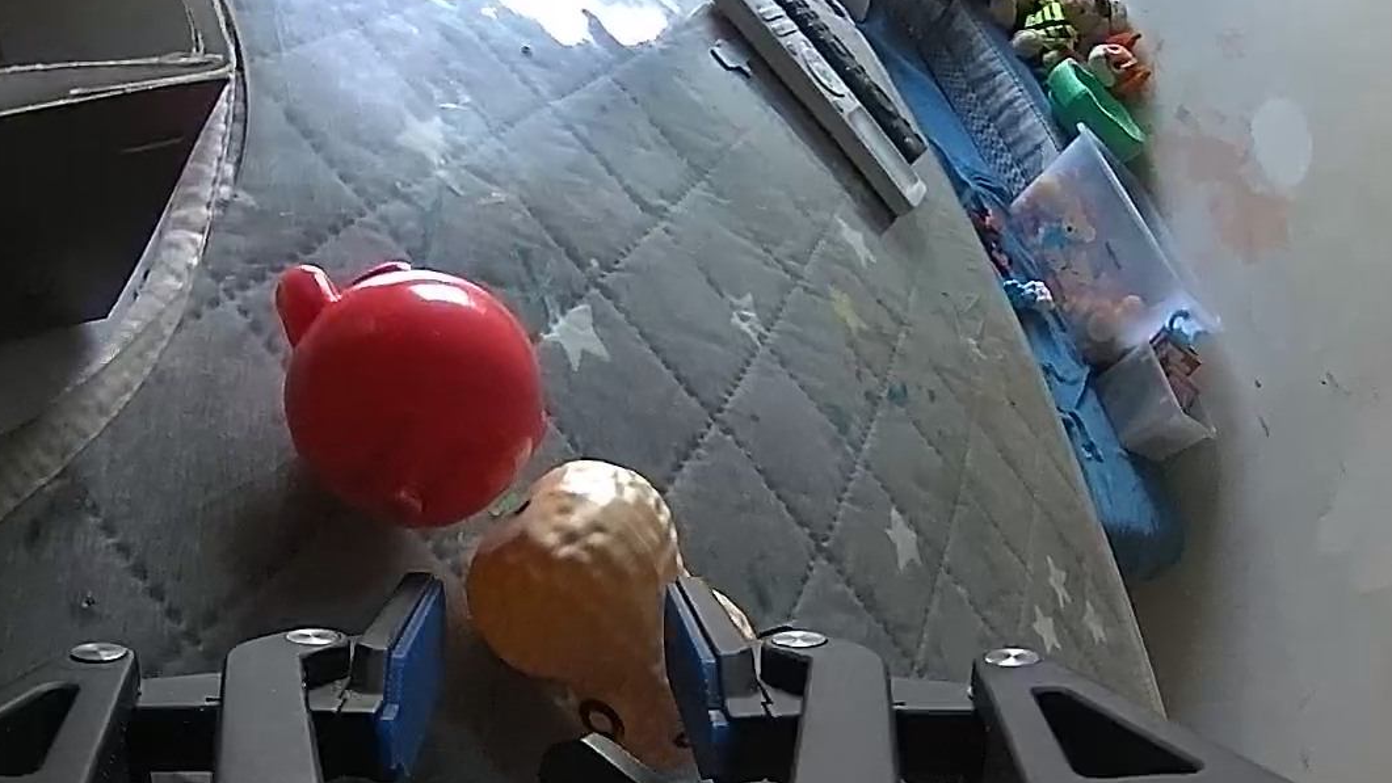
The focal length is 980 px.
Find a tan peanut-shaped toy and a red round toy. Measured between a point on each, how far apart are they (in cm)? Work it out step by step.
Tan peanut-shaped toy: at (579, 597), depth ≈ 17.7 cm
Red round toy: at (412, 398), depth ≈ 16.9 cm
Difference in the image plane ≈ 4.7 cm
Depth difference = 17.7 − 16.9 = 0.8 cm
Total distance = √(difference in the image plane² + depth difference²) = √(4.7² + 0.8²) = 4.8 cm
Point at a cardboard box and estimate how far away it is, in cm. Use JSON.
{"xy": [92, 85], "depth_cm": 12.5}
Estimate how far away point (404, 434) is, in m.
0.170
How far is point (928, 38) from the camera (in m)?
2.122
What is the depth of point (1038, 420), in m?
0.484
